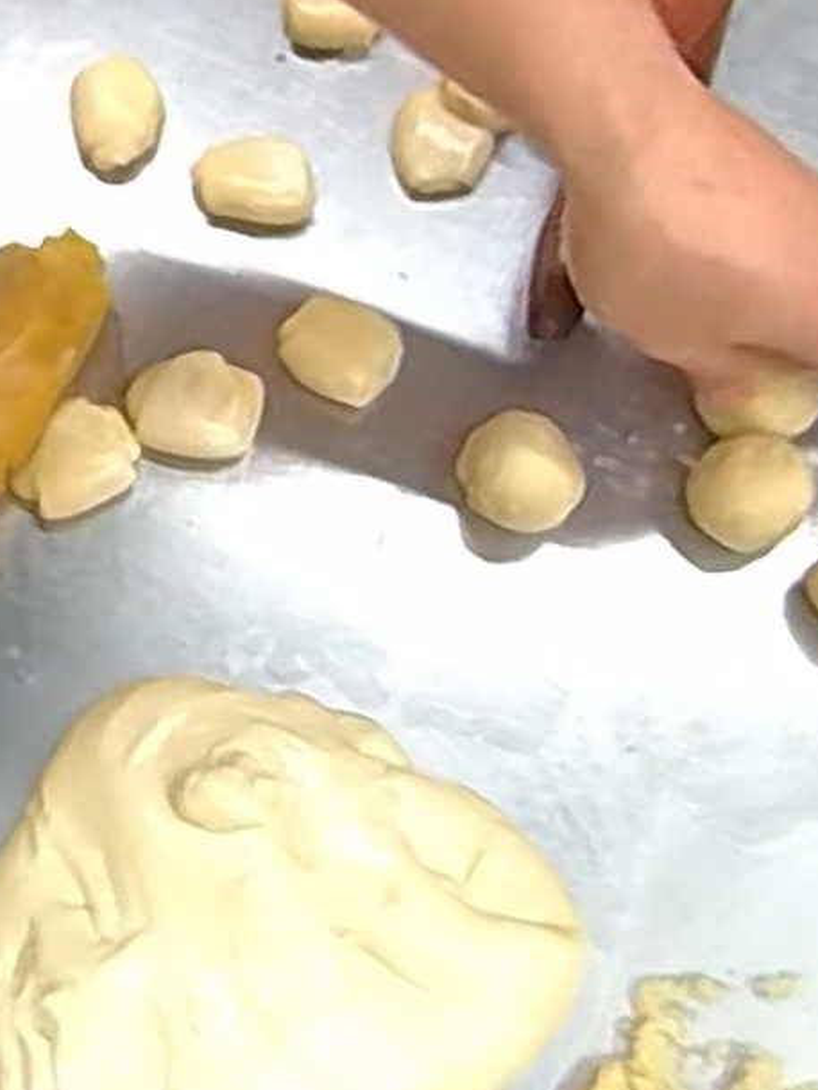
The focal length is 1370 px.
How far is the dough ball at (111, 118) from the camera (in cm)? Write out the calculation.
Opposite edges: (115, 54), (115, 182)
Real size ≈ 5.1 cm
Size in pixels = 182 − 54 = 128 px
Distance from the camera = focal length × real size ÷ size in pixels = 1370 × 5.1 ÷ 128 = 54.6 cm
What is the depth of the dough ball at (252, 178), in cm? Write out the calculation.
Opposite edges: (192, 183), (314, 183)
Real size ≈ 4.9 cm
Size in pixels = 314 − 192 = 122 px
Distance from the camera = focal length × real size ÷ size in pixels = 1370 × 4.9 ÷ 122 = 55.0 cm
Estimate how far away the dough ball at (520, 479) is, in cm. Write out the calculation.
Opposite edges: (453, 473), (585, 473)
Real size ≈ 4.7 cm
Size in pixels = 585 − 453 = 132 px
Distance from the camera = focal length × real size ÷ size in pixels = 1370 × 4.7 ÷ 132 = 48.8 cm
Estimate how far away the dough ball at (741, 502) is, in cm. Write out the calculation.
Opposite edges: (682, 494), (815, 494)
Real size ≈ 4.7 cm
Size in pixels = 815 − 682 = 133 px
Distance from the camera = focal length × real size ÷ size in pixels = 1370 × 4.7 ÷ 133 = 48.4 cm
